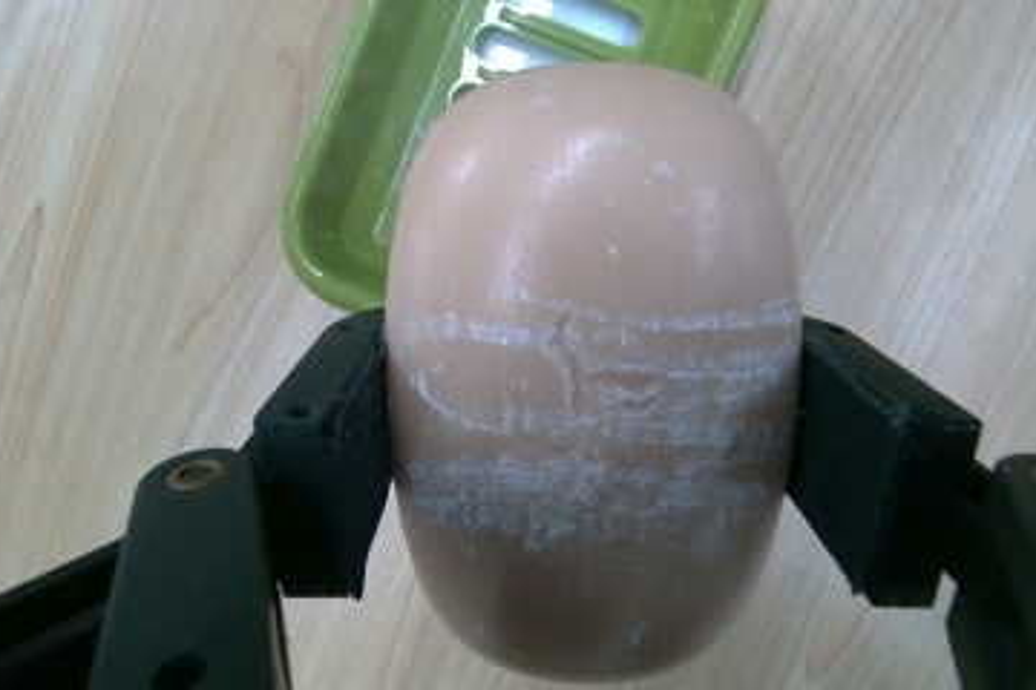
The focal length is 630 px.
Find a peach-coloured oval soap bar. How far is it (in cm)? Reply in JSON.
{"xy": [597, 320], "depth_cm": 6.6}
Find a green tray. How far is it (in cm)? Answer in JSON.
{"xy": [427, 50], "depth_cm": 17.1}
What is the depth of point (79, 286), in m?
0.195
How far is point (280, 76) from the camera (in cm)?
18.7
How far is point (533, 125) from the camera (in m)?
0.067
